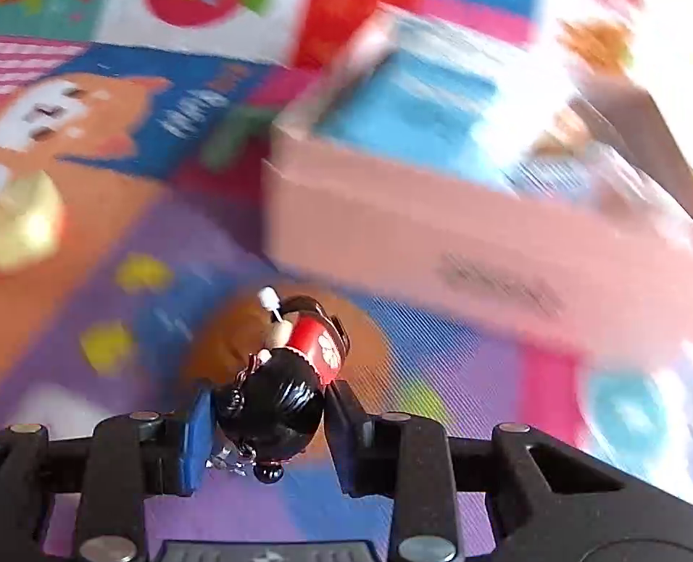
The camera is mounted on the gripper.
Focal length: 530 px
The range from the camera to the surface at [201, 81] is 15.2 in.
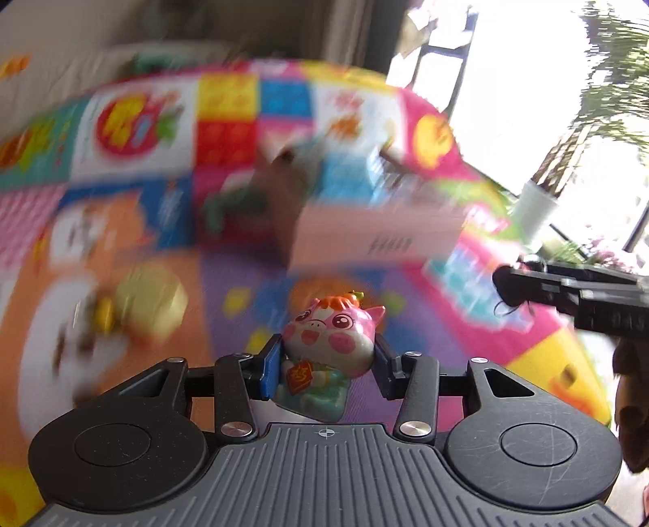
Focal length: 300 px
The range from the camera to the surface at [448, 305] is 10.9 in.
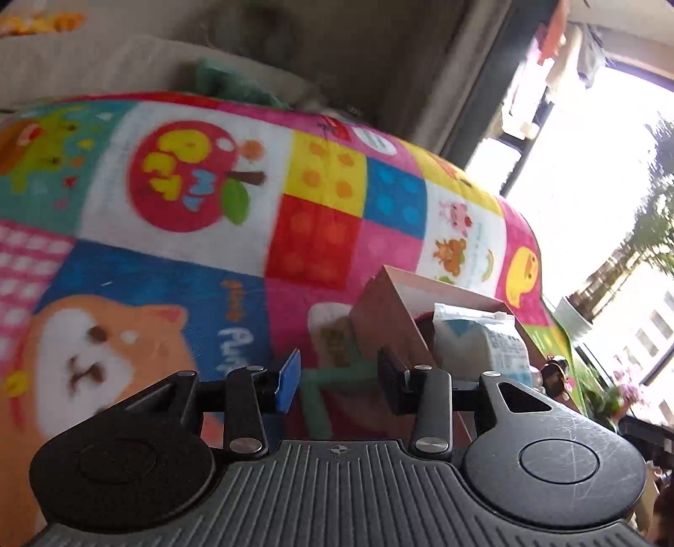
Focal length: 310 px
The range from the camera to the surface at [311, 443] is 2.4 in.
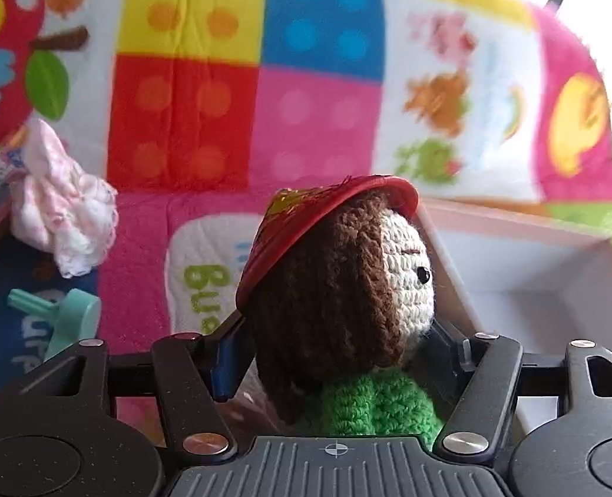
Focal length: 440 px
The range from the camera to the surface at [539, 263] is 10.2 in.
